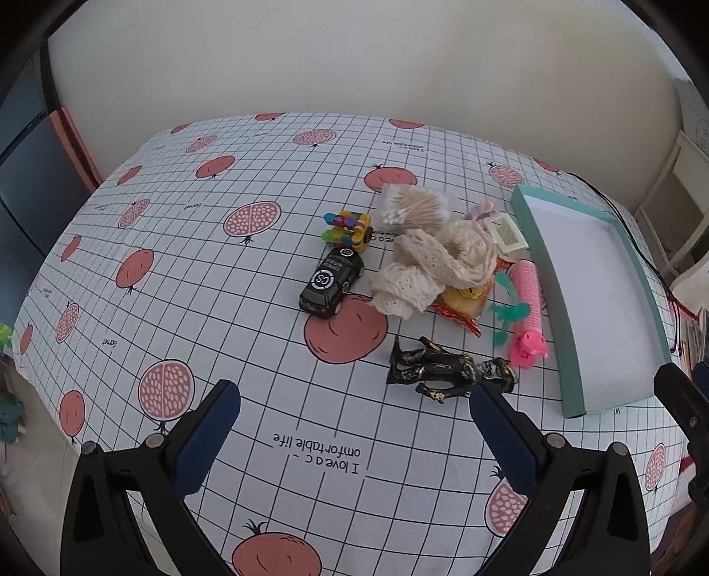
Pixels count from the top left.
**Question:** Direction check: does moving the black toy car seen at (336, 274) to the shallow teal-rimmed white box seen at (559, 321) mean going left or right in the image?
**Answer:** Right

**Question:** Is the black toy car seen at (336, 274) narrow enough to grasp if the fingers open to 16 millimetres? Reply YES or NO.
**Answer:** NO

